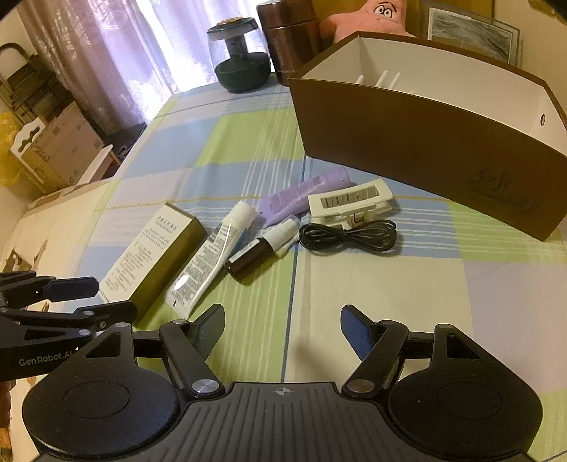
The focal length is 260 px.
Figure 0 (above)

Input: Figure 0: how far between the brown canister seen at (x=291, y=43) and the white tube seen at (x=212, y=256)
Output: I get 420 mm.
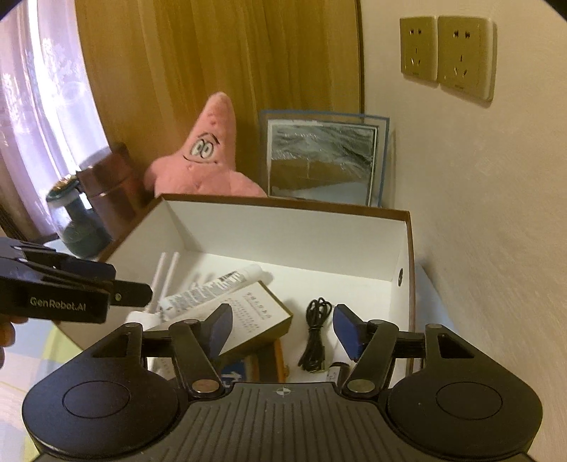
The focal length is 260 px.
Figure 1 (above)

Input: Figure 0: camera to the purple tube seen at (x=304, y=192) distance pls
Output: I'd estimate 284 mm.
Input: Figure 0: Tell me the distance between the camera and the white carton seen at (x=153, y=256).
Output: It's roughly 262 mm from the lens.
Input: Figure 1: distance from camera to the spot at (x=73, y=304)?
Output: The spot at (x=73, y=304) sits about 104 mm away.
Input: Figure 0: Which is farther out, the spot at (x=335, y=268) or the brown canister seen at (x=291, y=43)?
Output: That's the brown canister seen at (x=291, y=43).
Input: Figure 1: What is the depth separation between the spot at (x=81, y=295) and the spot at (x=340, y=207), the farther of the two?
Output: The gap is 178 mm.
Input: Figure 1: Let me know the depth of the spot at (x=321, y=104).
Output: Somewhere near 435 mm.
